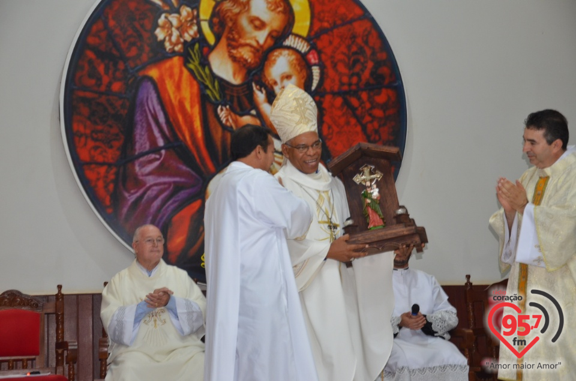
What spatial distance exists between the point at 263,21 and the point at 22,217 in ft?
10.0

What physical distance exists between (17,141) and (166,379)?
269 cm

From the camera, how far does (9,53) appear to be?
21.1 feet

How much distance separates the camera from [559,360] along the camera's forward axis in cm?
446

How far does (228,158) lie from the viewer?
6766mm

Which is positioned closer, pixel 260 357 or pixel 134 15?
pixel 260 357

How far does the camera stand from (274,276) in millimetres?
4262

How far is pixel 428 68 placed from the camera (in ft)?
24.6

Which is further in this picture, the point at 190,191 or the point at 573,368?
the point at 190,191

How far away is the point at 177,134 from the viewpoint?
668 cm

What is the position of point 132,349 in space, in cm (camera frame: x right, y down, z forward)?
(-128, 130, 555)

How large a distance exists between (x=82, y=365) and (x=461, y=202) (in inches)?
166

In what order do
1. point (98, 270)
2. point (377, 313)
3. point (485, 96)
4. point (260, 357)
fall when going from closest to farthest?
1. point (260, 357)
2. point (377, 313)
3. point (98, 270)
4. point (485, 96)

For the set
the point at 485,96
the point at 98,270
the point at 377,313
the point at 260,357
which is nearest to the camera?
the point at 260,357

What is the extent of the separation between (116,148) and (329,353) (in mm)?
3071

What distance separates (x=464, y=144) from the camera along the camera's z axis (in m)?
7.48

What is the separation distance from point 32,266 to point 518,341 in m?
4.26

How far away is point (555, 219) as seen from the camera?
4449 mm

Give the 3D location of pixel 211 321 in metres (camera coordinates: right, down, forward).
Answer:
(-0.48, 0.82, 4.25)

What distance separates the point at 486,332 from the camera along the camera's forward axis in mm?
6602

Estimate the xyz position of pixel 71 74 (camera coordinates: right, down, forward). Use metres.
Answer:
(-2.04, -1.09, 6.38)

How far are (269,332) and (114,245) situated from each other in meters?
2.82

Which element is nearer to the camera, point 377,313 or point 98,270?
point 377,313
